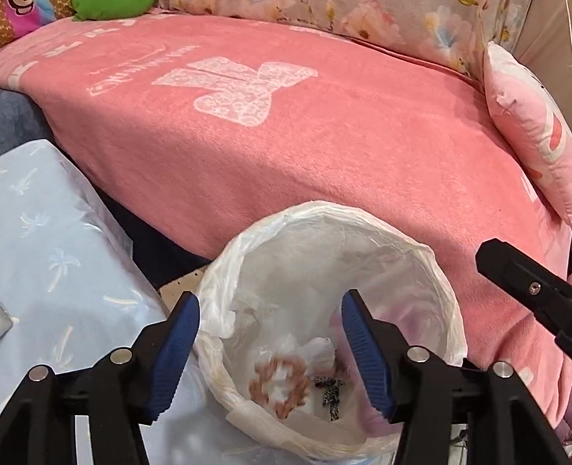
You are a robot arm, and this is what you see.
1. If you measured from the camera, would point x=456, y=87 or point x=359, y=178 be closer?
point x=359, y=178
2. Estimate depth: point x=62, y=130. (in cm)
47.9 cm
3. What's the distance to point x=396, y=257 from the camera position (cm)?
32.9 cm
4. Camera distance of point x=266, y=281 (cm)?
38.0 cm
5. Does point x=463, y=99 or point x=408, y=264 sit farther from the camera?
point x=463, y=99
6. What is the distance between point x=359, y=178 and point x=463, y=99, measured point to point (cm)?
51.5 cm
